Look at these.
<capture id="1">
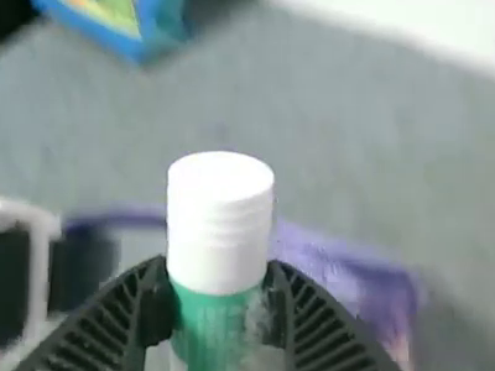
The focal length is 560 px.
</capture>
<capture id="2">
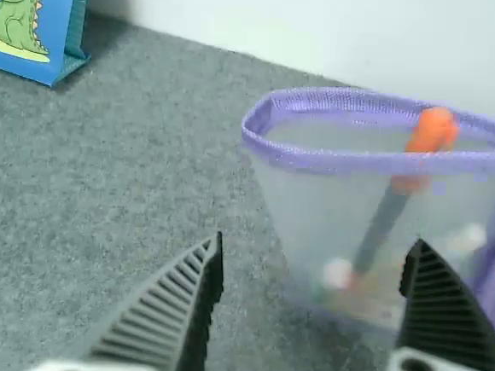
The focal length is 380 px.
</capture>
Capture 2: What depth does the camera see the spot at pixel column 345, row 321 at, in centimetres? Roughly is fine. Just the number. 36
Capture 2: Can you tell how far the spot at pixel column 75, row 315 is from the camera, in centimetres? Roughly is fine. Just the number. 33
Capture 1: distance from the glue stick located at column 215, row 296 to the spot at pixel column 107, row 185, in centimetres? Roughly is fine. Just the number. 38
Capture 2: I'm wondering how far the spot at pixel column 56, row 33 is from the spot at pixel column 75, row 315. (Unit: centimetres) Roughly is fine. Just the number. 30
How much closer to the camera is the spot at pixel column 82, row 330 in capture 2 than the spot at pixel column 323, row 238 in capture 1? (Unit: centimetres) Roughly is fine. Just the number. 8
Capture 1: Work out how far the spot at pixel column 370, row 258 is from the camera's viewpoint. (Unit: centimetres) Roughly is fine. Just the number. 38
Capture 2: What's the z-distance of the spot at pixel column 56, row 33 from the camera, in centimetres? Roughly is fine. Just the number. 43
